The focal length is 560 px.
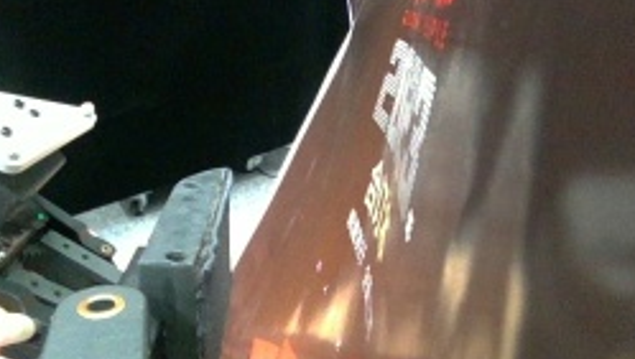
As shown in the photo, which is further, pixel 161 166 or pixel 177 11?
pixel 161 166

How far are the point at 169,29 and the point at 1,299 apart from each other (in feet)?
4.001

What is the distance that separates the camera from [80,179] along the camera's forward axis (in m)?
1.381

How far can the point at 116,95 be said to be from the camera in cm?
133.6

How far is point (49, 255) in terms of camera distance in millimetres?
250

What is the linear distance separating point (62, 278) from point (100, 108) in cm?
116.8

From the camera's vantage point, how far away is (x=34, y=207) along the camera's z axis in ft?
0.837

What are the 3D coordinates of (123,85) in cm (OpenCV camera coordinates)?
(-48.0, -23.3, 133.6)

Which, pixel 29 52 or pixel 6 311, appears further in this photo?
pixel 29 52

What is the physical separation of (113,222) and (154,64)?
502 millimetres

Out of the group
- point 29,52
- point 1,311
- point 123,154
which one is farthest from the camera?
point 123,154

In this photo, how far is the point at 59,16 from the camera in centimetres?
117.4

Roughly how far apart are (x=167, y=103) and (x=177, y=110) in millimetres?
40

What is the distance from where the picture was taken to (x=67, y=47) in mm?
1214

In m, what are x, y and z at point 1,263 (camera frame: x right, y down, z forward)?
(-0.133, 0.035, 0.223)

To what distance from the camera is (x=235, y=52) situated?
147.3 centimetres

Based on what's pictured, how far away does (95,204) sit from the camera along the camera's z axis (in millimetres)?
1444
